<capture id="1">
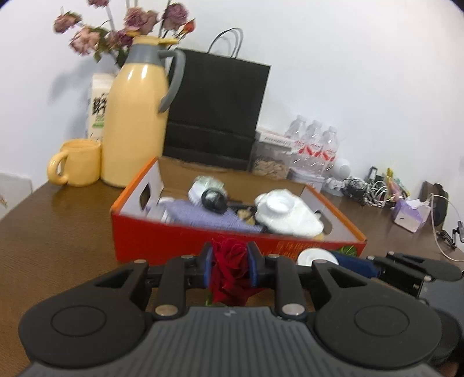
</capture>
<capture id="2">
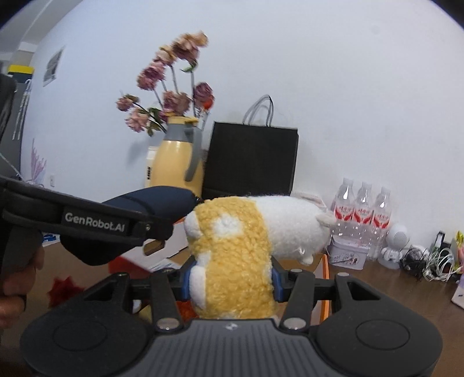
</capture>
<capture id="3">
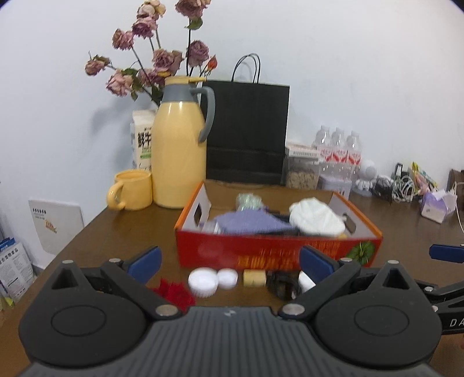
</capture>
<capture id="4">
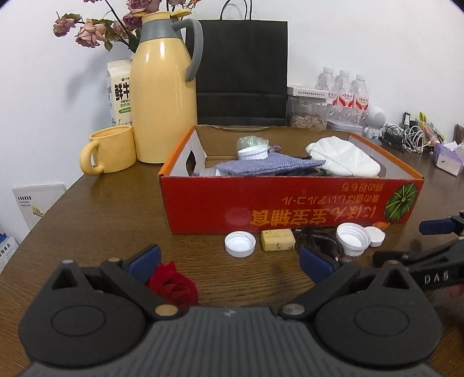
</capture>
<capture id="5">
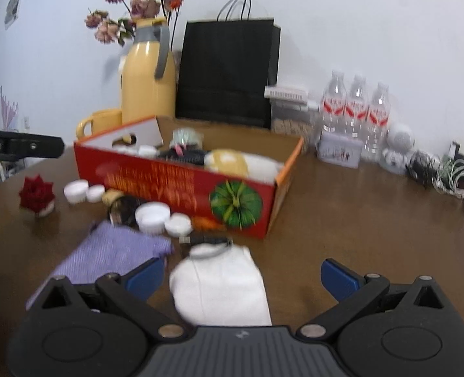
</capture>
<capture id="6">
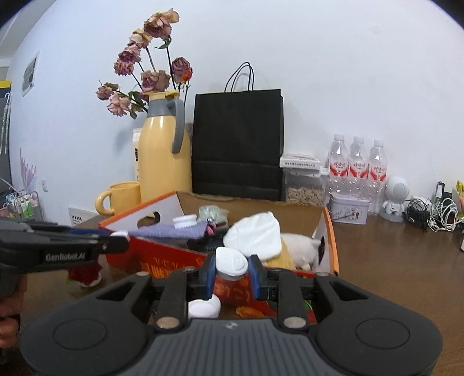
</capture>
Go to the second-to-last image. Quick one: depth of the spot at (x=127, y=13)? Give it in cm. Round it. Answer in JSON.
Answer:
{"result_cm": 67}
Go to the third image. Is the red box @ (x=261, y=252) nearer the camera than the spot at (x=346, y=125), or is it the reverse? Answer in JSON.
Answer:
{"result": "red box @ (x=261, y=252)"}
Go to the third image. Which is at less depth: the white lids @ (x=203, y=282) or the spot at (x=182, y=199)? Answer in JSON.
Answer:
{"result": "white lids @ (x=203, y=282)"}
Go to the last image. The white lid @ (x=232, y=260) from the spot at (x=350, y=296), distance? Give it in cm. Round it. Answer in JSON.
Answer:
{"result_cm": 9}
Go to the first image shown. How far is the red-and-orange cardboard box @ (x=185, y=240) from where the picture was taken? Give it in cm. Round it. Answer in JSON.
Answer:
{"result_cm": 21}
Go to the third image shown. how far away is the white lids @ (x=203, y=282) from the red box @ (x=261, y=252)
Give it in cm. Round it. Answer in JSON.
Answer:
{"result_cm": 9}
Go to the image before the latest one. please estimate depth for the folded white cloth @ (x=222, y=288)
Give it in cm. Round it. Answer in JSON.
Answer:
{"result_cm": 18}
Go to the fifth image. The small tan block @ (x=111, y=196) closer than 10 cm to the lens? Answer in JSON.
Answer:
{"result": false}
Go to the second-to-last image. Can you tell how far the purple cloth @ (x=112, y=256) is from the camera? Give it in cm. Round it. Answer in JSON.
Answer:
{"result_cm": 21}
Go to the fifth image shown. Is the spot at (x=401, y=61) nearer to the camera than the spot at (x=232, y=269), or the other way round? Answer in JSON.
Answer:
{"result": "spot at (x=232, y=269)"}
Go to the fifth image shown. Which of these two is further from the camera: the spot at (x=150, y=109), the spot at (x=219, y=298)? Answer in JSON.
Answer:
{"result": "spot at (x=150, y=109)"}
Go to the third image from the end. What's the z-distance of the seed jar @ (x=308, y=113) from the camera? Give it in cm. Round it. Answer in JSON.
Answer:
{"result_cm": 51}
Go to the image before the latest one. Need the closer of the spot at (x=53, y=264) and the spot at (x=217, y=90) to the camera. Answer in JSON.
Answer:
{"result": "spot at (x=53, y=264)"}
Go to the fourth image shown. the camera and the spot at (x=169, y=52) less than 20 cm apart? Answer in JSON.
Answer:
{"result": false}
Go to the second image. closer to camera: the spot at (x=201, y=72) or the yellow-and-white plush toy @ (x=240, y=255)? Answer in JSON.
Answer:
{"result": "yellow-and-white plush toy @ (x=240, y=255)"}
